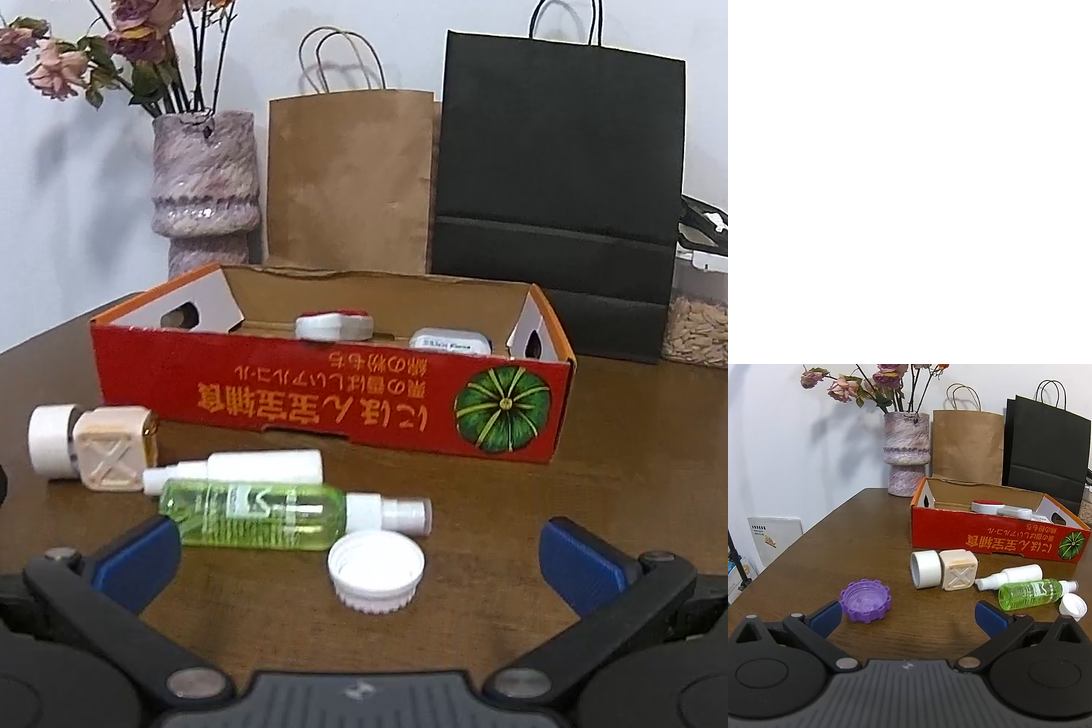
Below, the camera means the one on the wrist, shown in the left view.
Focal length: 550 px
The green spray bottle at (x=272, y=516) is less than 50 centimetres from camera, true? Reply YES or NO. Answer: YES.
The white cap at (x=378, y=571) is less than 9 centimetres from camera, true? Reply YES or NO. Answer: NO.
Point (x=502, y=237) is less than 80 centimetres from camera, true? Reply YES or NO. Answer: YES.
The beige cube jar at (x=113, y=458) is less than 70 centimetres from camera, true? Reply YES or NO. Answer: YES.
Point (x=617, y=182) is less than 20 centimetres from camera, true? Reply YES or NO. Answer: NO.
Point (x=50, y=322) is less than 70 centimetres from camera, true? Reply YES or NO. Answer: NO.
